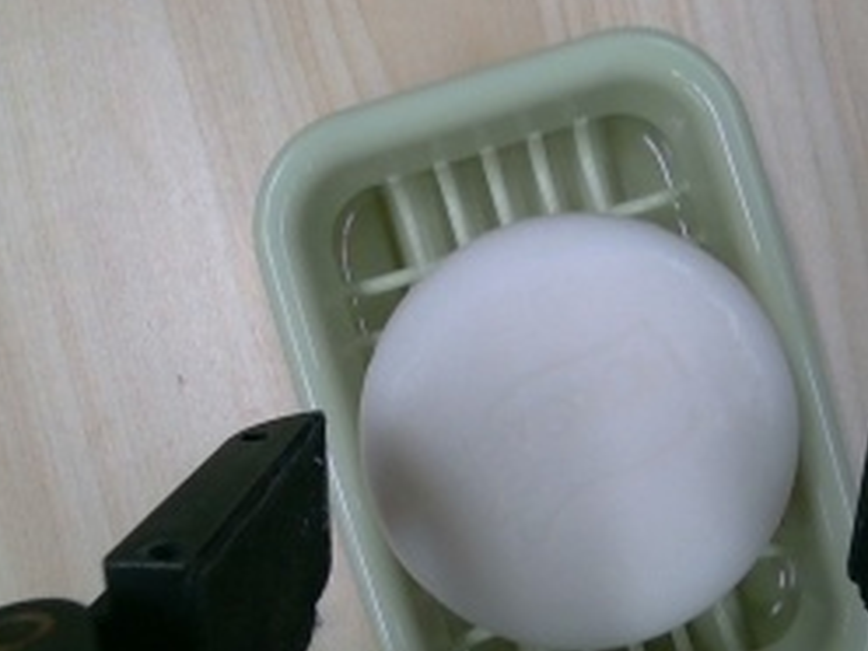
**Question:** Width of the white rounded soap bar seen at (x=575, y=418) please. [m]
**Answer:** about 0.06 metres

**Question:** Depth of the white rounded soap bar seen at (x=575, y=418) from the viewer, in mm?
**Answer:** about 104 millimetres

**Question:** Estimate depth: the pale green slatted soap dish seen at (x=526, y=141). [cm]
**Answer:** about 14 centimetres

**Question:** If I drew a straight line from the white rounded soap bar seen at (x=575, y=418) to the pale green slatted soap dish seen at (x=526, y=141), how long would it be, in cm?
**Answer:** about 6 centimetres

